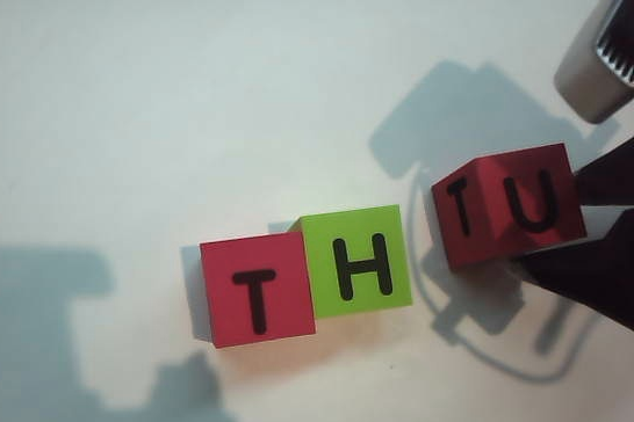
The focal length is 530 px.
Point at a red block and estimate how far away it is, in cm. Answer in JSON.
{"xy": [258, 295], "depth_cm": 24.7}
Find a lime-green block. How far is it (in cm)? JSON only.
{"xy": [364, 238], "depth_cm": 25.9}
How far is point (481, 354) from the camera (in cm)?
31.4
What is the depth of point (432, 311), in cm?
31.2
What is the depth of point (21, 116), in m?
0.292
